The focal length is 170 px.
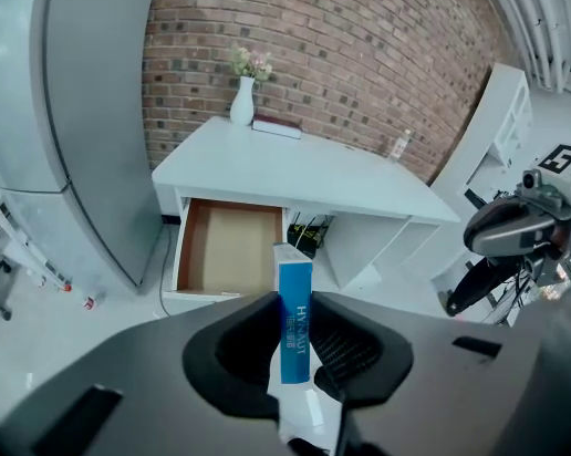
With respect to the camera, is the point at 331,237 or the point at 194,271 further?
the point at 331,237

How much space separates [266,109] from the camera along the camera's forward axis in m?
0.751

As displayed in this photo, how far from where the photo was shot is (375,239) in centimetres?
83.9

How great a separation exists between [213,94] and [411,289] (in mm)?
2061

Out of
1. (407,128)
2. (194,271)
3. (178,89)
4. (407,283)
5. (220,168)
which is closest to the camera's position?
(220,168)

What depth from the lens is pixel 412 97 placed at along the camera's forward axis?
73.6 centimetres

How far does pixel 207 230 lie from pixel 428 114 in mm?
1587

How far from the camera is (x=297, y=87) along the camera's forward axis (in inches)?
27.03

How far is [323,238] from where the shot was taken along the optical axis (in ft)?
4.596

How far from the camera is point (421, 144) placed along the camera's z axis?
1.011 meters

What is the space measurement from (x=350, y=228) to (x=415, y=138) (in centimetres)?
89.4

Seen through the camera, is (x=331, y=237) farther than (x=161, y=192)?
Yes

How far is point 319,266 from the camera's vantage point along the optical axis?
1243mm

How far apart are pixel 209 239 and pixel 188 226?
0.093 meters

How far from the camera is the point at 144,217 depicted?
0.835 meters

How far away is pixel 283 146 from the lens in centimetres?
61.8

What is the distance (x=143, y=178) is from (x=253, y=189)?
84.6cm

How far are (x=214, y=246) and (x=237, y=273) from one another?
12.3 cm

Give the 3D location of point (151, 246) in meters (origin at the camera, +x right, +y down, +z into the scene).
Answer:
(-0.886, 0.135, 0.949)

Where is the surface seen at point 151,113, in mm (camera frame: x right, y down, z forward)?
(-730, -591, 638)

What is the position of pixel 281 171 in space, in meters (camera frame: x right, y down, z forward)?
(-0.012, -0.164, 0.462)

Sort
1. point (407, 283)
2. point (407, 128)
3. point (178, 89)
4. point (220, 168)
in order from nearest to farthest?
1. point (220, 168)
2. point (178, 89)
3. point (407, 128)
4. point (407, 283)

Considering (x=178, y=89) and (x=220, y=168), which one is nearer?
(x=220, y=168)
